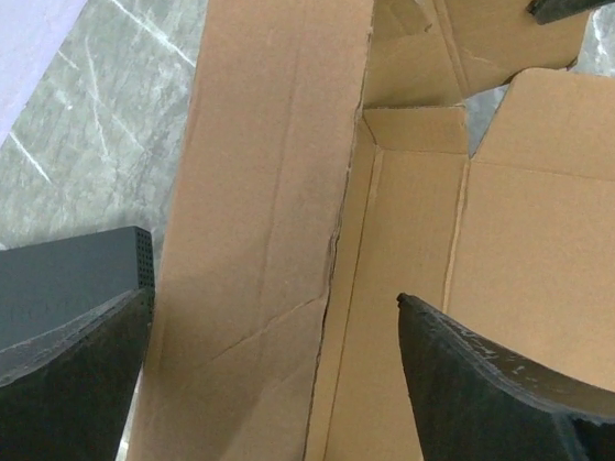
(1) The spot at [157, 373] or the spot at [522, 156]: which one is nearer the camera?
Solution: the spot at [157, 373]
(2) I want to know how far the spot at [339, 459] is from the camera.
Solution: ~29.6 cm
(3) I want to know how far the spot at [446, 253] is from the camera.
Solution: ~30.9 cm
(4) does the spot at [384, 304] sit further than 10 cm away from the lens
(Y/N)
Solution: Y
